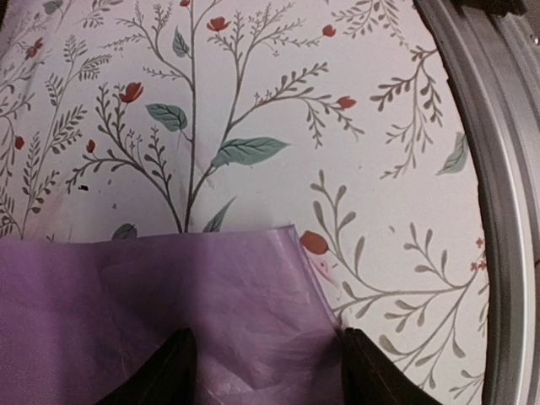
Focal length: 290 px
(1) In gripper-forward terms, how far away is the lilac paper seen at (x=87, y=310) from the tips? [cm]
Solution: 0.8 centimetres
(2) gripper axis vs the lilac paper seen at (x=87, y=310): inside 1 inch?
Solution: no
